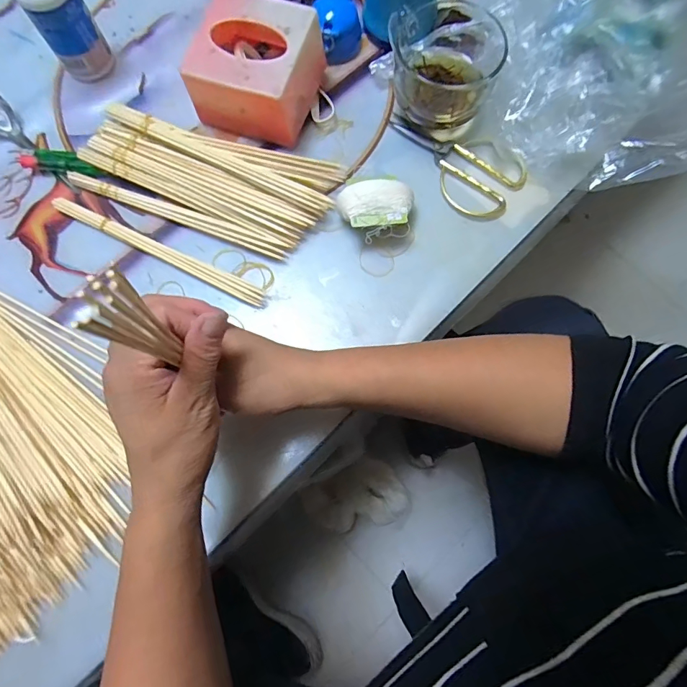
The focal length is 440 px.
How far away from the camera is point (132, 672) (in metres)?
0.249

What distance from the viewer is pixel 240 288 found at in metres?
0.446

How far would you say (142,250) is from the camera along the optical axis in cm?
46.0

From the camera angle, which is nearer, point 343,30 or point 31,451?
point 31,451

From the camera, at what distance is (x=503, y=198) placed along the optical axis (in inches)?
18.50

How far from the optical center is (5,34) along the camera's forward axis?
53.8cm

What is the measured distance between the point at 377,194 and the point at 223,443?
282mm

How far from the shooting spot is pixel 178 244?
1.519 feet

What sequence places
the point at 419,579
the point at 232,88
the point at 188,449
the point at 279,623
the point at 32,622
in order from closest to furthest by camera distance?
the point at 188,449 → the point at 32,622 → the point at 232,88 → the point at 279,623 → the point at 419,579

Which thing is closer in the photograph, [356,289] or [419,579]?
[356,289]

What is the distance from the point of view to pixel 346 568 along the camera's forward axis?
780mm

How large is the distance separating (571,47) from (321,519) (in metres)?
0.759

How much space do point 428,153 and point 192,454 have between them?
400 mm

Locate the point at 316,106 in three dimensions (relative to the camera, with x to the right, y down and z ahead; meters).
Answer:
(-0.031, -0.272, 0.504)

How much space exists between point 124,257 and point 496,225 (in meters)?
0.391

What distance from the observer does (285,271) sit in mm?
453

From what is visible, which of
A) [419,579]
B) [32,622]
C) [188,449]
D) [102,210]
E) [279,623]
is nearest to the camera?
[188,449]

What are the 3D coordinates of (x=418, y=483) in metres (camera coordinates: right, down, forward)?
(0.137, 0.258, 0.812)

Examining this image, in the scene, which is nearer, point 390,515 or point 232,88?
point 232,88

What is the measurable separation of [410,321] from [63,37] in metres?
0.471

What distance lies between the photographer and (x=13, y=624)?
36.4 cm

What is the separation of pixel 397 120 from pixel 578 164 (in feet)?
0.662

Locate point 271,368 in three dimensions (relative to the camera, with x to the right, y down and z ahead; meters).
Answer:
(-0.050, 0.017, 0.302)
